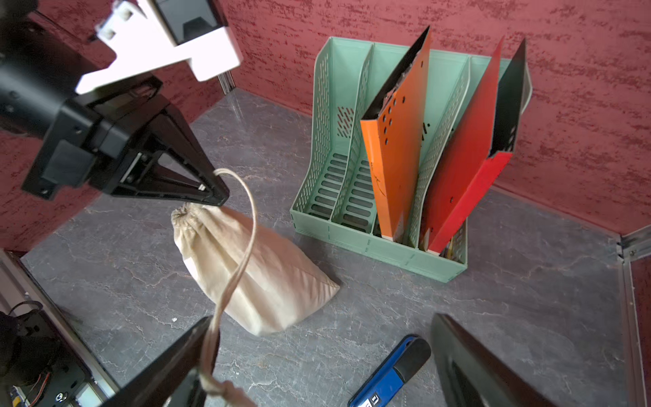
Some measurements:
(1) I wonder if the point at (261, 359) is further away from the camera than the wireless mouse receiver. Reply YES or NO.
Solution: Can't see any wireless mouse receiver
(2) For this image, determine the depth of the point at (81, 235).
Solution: 539 mm
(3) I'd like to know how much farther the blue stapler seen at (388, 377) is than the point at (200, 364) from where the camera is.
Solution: 256 mm
